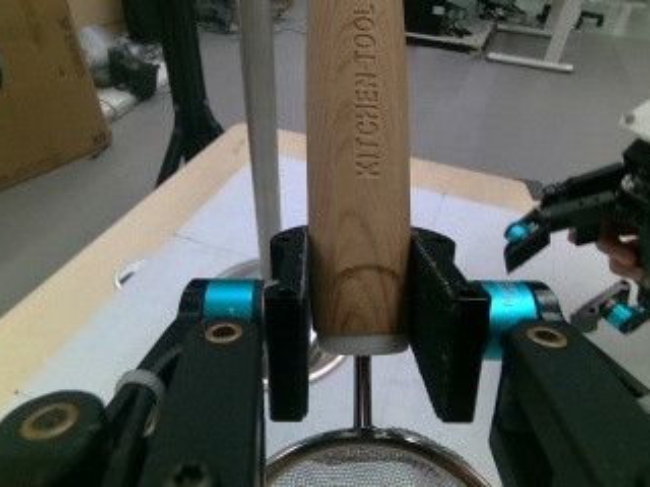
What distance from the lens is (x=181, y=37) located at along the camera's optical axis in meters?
1.205

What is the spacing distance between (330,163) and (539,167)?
2.084 metres

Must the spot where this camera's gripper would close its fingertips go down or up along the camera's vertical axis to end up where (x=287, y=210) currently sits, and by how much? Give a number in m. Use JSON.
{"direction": "up", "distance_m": 0.046}

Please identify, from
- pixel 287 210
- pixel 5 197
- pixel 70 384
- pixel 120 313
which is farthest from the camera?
pixel 5 197

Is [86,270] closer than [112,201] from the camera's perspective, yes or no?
Yes

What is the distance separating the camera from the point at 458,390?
0.231ft

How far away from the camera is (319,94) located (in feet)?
0.304

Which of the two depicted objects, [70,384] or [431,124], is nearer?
[70,384]

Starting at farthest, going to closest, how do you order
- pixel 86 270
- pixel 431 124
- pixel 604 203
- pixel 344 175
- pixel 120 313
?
pixel 431 124, pixel 86 270, pixel 120 313, pixel 604 203, pixel 344 175

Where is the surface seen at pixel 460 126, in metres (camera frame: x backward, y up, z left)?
(-2.196, 0.579, -0.668)

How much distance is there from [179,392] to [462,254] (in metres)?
0.443

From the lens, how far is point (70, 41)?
153.4 centimetres

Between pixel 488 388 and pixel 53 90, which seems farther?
pixel 53 90

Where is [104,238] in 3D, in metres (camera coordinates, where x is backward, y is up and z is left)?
(-0.484, 0.006, 0.245)

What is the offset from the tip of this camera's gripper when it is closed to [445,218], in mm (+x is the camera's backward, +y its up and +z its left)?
(-399, 37, -132)

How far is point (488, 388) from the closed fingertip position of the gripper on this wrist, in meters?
0.281

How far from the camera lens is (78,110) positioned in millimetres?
1665

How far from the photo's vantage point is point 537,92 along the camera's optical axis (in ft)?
8.499

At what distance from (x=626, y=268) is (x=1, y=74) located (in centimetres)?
177.5

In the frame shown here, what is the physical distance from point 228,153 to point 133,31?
2.687 metres

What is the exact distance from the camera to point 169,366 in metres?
0.064

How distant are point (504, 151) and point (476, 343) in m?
2.166

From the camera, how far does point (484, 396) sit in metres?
0.340

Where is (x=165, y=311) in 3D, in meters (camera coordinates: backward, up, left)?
(-0.390, -0.061, 0.143)

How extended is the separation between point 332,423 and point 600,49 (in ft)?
12.876

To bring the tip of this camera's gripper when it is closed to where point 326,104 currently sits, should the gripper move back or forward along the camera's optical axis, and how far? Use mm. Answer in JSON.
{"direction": "back", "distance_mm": 22}

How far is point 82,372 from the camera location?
0.340 m
